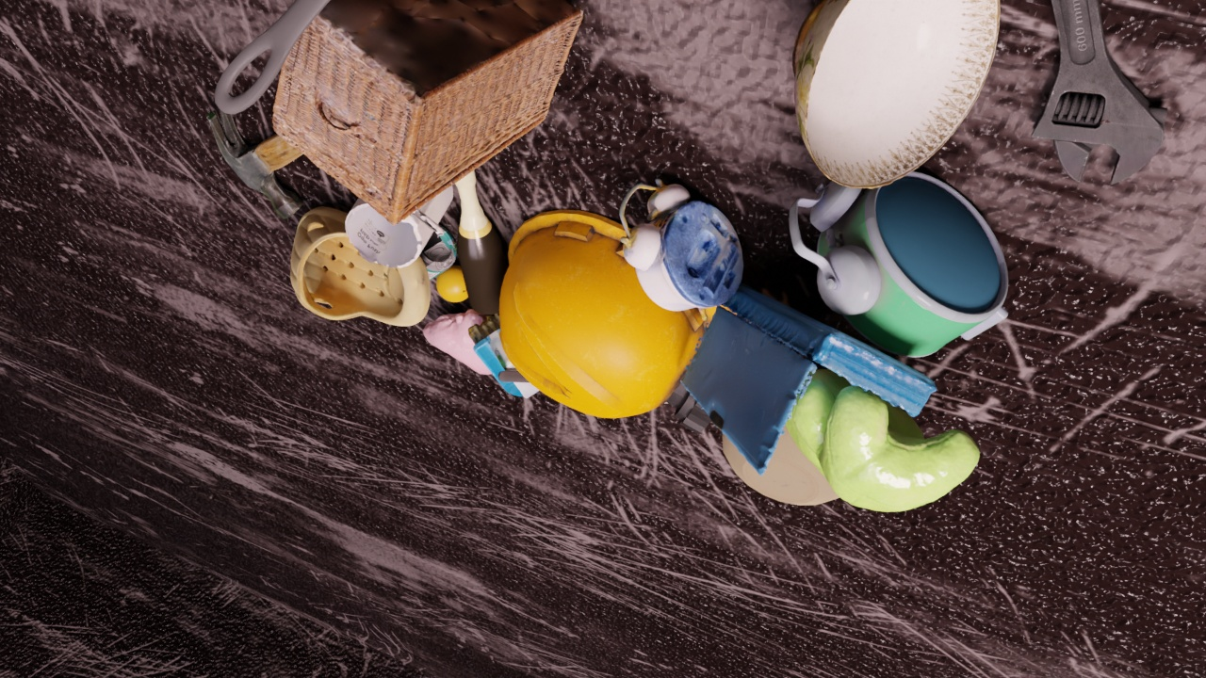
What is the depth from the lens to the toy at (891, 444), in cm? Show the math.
Opposite edges: (793, 408), (960, 484)
Actual size across the view: about 15.9 cm
Apparent size = sqrt((960 - 793)^2 + (484 - 408)^2) = 183 px
Focal length: about 860 px
Depth = focal length * actual size / apparent size = 860 * 15.9 / 183 = 74.7 cm
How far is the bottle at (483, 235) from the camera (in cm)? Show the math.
Opposite edges: (461, 178), (497, 314)
Actual size across the view: about 13.9 cm
Apparent size = sqrt((497 - 461)^2 + (314 - 178)^2) = 141 px
Depth = focal length * actual size / apparent size = 860 * 13.9 / 141 = 84.8 cm
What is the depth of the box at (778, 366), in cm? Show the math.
Opposite edges: (715, 313), (918, 414)
Actual size across the view: about 17.7 cm
Apparent size = sqrt((918 - 715)^2 + (414 - 313)^2) = 227 px
Depth = focal length * actual size / apparent size = 860 * 17.7 / 227 = 67.1 cm
